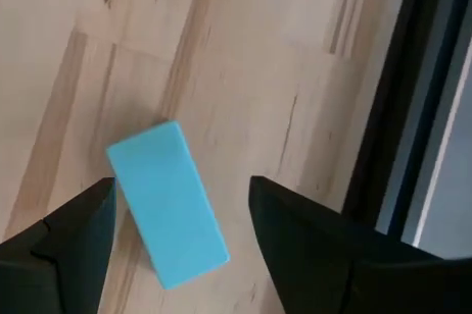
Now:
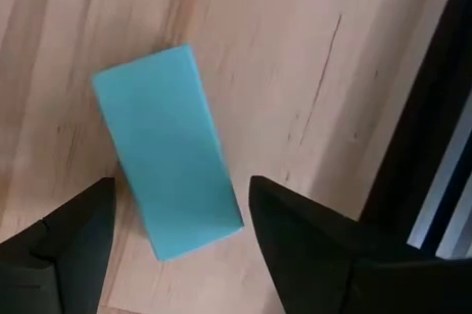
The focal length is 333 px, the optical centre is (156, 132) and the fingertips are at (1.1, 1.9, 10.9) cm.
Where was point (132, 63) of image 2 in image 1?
[136, 137]
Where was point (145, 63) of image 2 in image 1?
[146, 137]
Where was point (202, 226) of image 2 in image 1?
[195, 259]
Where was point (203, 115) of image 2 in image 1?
[191, 173]
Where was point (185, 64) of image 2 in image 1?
[176, 137]
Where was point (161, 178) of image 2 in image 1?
[162, 222]
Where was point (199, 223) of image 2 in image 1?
[193, 256]
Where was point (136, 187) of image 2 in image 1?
[141, 228]
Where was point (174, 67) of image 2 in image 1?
[167, 140]
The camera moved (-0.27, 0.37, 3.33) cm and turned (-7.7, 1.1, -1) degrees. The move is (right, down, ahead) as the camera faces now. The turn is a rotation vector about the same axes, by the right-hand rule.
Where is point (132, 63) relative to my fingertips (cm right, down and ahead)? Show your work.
In image 1: (136, 137)
Lens distortion: small
Corrected for the turn = (136, 137) rotated by (7.7, -1.1, 1) degrees = (130, 92)
Shift in y = 92 - 63 = 29 px
Pixels from centre = 92 - 132 = -40 px
Depth = (focal length * move down - pixels from centre * move ahead) / shift = (333 * 0.37 - (-40) * 3.33) / 29 = (123.21 - (-133.2)) / 29 = 256.41 / 29 = 8.8 cm
Right of the camera = (x - centre x) * depth / focal length = (132 - 156) * 8.8 / 333 = -0.6 cm
Down from the camera = (y - centre y) * depth / focal length = (63 - 132) * 8.8 / 333 = -1.8 cm
From the fingertips = (right, down, depth) - fingertips = (-0.6, -1.8, 8.8) - (1.1, 1.9, 10.9) = (-1.7, -3.7, -2.1) cm
Would closing now pinch that exact spot? no
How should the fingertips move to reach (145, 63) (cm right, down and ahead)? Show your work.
In image 1: (146, 137)
Lens distortion: small
Corrected for the turn = (146, 137) rotated by (7.7, -1.1, 1) degrees = (140, 92)
Shift in y = 92 - 63 = 29 px
Pixels from centre = 92 - 132 = -40 px
Depth = (focal length * move down - pixels from centre * move ahead) / shift = (333 * 0.37 - (-40) * 3.33) / 29 = (123.21 - (-133.2)) / 29 = 256.41 / 29 = 8.8 cm
Right of the camera = (x - centre x) * depth / focal length = (145 - 156) * 8.8 / 333 = -0.3 cm
Down from the camera = (y - centre y) * depth / focal length = (63 - 132) * 8.8 / 333 = -1.8 cm
From the fingertips = (right, down, depth) - fingertips = (-0.3, -1.8, 8.8) - (1.1, 1.9, 10.9) = (-1.4, -3.7, -2.1) cm
Would closing now pinch that exact spot? no
